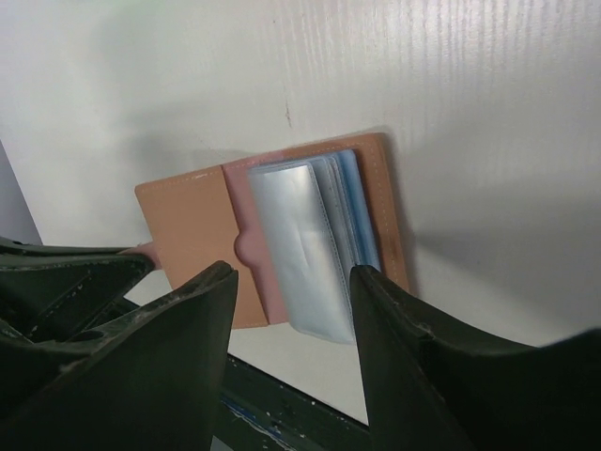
Do you think the point at <324, 361> or the point at <51, 101> is closer to the camera?
point at <324, 361>
The point at <62, 283> — depth in millimeters? Just the number.
220
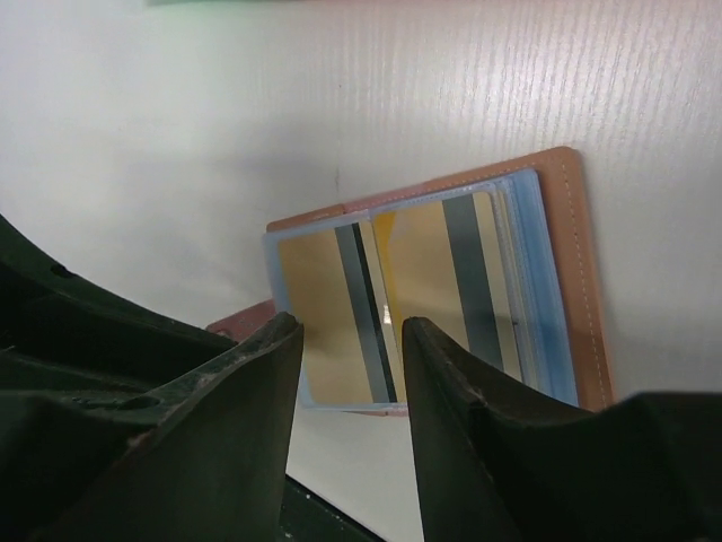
Do you think the point at <148, 276> or the point at <413, 383> is closer to the camera?
point at <413, 383>
The point at <625, 491> — depth in millimeters? Just the number.
33
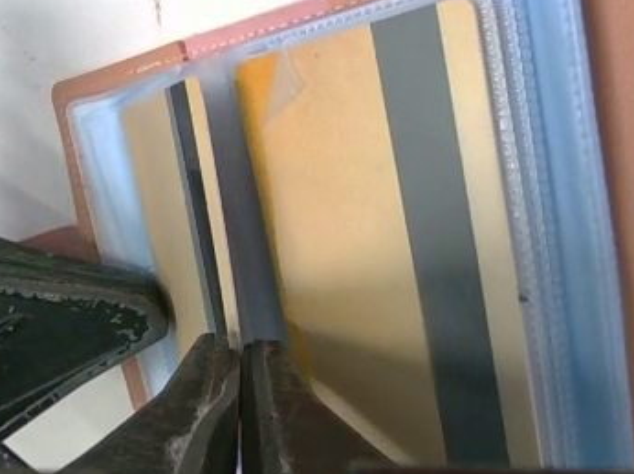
Do you think the point at <158, 90> or the point at <587, 326> is closer to the camera?
point at <587, 326>
The point at <473, 348> — depth in millimeters? Just the number.
131
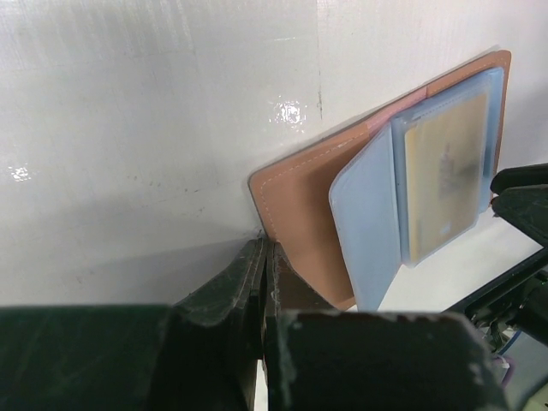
Do you think the point at <316, 24> or the point at <239, 243> is closer to the camera?
point at <316, 24>
The point at <443, 282> — depth in millimeters? Just the number.
253
